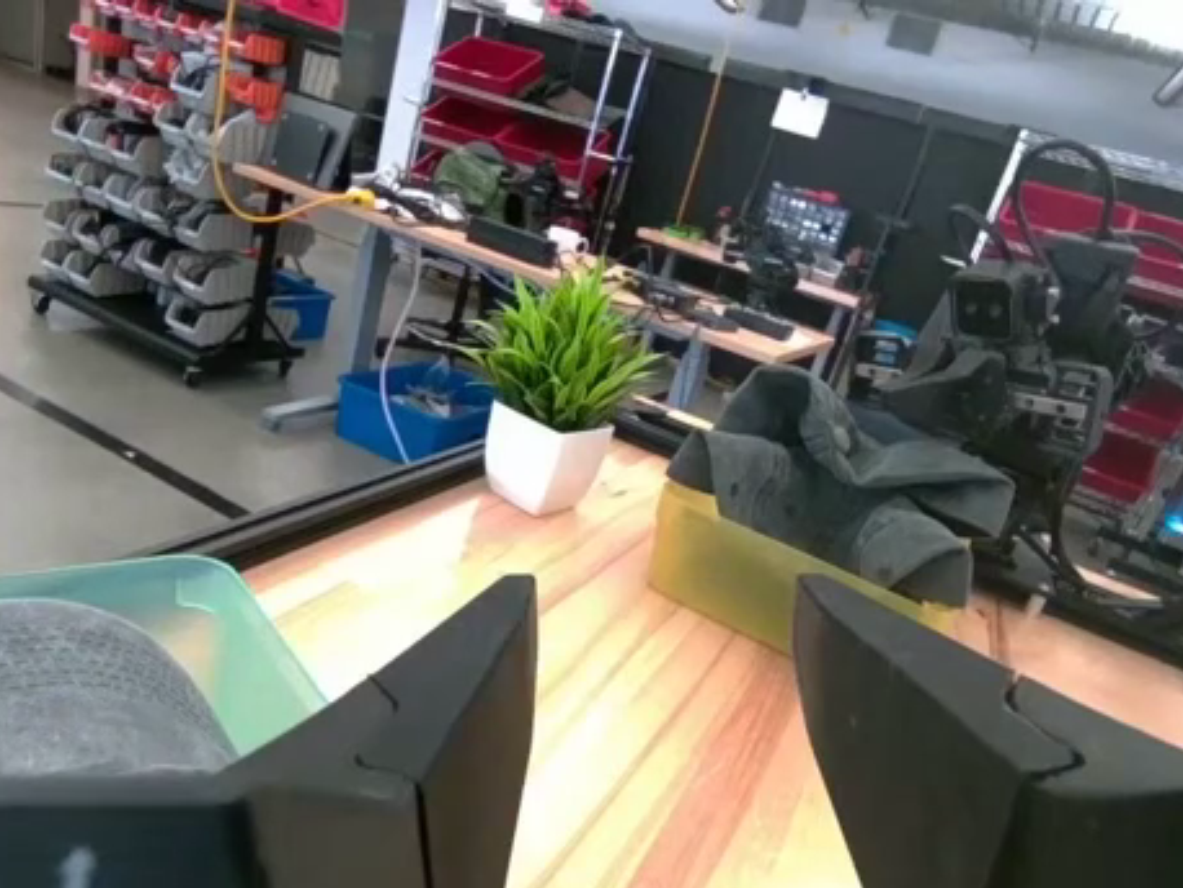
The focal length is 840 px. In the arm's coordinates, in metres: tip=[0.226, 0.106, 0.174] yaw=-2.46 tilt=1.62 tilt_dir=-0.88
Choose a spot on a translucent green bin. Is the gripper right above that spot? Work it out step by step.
Translucent green bin: pixel (182, 595)
Going straight down, the gripper lands: below the image
Offset right in the image ≈ -0.132 m
Offset up in the image ≈ 0.180 m
Image right, in the arm's axes = (cos(yaw), sin(yaw)) = (cos(-2.46), sin(-2.46)) = (-0.777, -0.630)
Image up, in the arm's axes = (-sin(yaw), cos(yaw)) = (0.630, -0.777)
Move = offset right × image right + offset up × image up = -0.132 × (-0.777, -0.630) + 0.180 × (0.630, -0.777) = (0.216, -0.057) m
Target = tip + move = (0.226, 0.106) + (0.216, -0.057) = (0.442, 0.049) m
Distance to move = √(0.216² + (-0.057)²) = 0.223 m
Lined up (within 0.02 m)? 0.223 ≥ 0.02, so no
